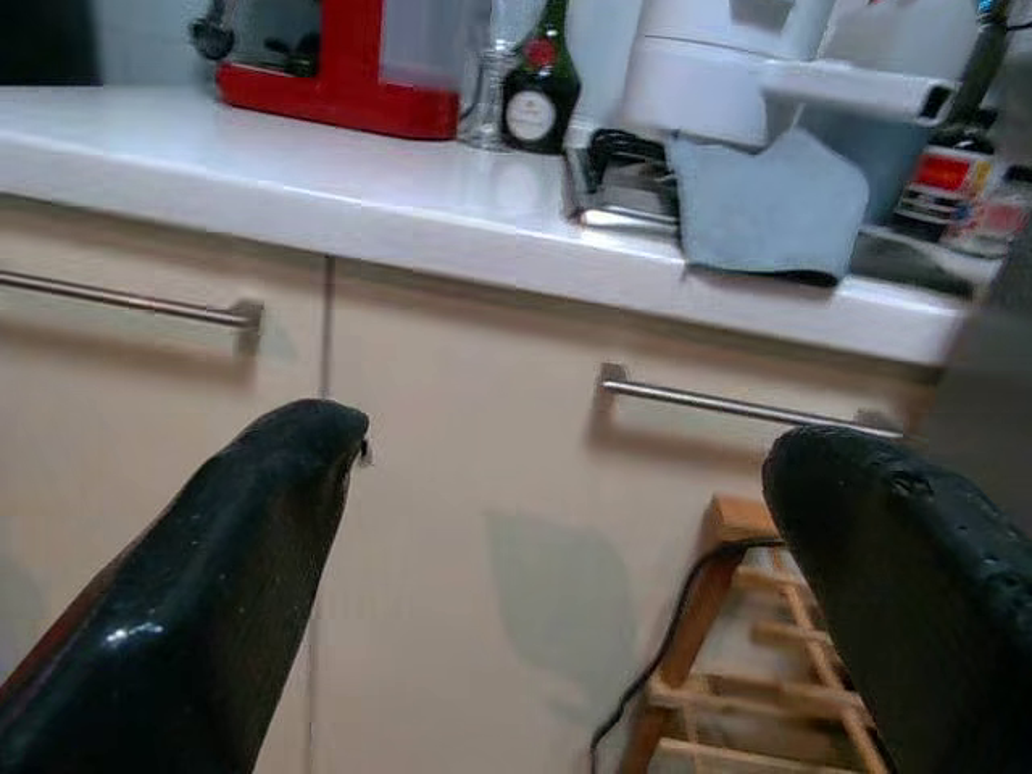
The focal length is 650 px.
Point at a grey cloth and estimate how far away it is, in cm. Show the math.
Location: (779, 210)
Edge pixels: (681, 206), (865, 206)
Apparent span = 865 − 681 = 184 px
True span ≈ 12.3 cm
Distance = focal length × true span ÷ apparent span = 650 × 12.3 ÷ 184 = 43.5 cm
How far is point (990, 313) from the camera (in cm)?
37.1
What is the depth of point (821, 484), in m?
0.09
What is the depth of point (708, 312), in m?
0.39
